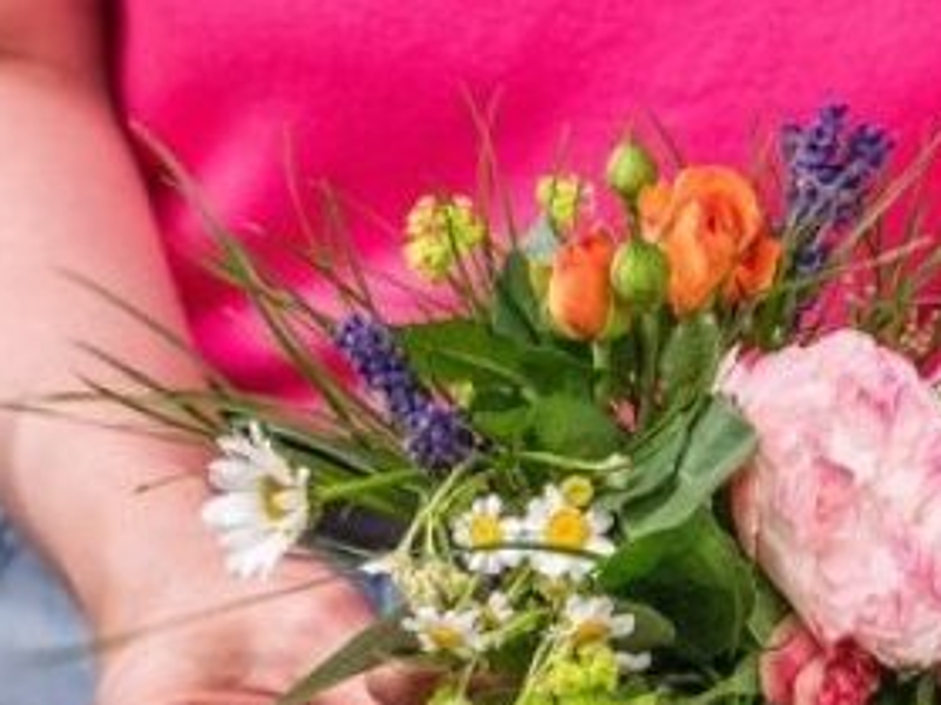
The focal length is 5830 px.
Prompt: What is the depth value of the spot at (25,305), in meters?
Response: 1.774

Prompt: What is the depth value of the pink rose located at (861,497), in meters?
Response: 1.337

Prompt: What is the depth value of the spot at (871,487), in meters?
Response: 1.334

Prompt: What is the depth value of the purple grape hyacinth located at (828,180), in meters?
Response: 1.381

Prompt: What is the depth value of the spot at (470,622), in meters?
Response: 1.375

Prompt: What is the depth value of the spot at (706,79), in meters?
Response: 1.694

